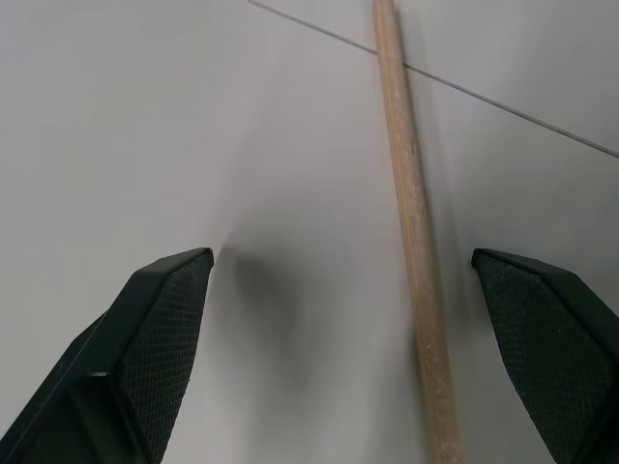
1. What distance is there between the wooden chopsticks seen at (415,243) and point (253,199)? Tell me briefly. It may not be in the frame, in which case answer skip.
Point (253,199) lies at a distance from the wooden chopsticks seen at (415,243) of about 0.047 m.
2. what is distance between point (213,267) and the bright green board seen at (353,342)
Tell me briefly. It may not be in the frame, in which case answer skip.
skip
